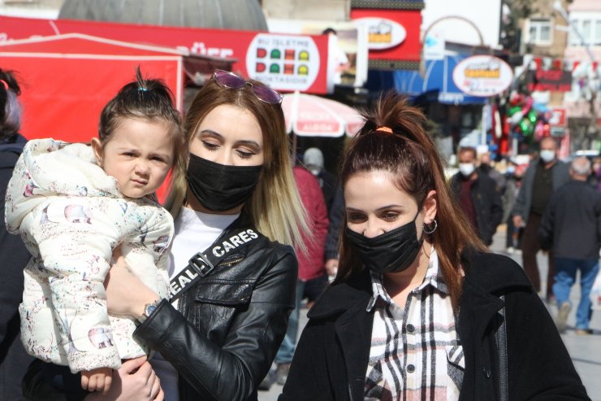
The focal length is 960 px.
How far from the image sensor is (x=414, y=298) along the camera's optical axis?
2.92 meters

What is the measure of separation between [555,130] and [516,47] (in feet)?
53.2

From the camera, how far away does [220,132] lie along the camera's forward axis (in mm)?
3109

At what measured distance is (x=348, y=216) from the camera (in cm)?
294

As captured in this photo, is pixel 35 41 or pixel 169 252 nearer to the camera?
pixel 169 252

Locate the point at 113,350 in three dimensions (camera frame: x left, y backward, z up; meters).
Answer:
(0.51, -2.64, -0.41)

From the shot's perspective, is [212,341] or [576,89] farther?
[576,89]

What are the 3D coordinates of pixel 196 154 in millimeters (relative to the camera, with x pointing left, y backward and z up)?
(340, -3146, 149)

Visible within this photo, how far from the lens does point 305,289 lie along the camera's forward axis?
956 cm

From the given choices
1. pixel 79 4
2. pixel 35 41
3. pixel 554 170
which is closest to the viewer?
pixel 35 41

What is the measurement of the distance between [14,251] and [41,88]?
4227 mm

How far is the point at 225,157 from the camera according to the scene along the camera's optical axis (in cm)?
311

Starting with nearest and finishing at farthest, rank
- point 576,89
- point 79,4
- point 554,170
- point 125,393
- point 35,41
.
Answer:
point 125,393 < point 35,41 < point 554,170 < point 79,4 < point 576,89

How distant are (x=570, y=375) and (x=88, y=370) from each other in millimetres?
1363

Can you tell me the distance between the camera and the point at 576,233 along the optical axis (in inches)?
458

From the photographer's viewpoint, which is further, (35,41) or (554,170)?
(554,170)

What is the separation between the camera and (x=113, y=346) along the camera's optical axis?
104 inches

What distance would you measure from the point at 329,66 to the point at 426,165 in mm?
10022

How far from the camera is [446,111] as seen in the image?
32.2m

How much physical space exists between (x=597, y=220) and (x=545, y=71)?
1445 inches

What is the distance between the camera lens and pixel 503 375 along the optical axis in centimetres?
276

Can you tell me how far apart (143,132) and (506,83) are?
935 inches

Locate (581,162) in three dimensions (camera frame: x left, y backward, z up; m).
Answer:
(-3.49, -11.89, 0.47)
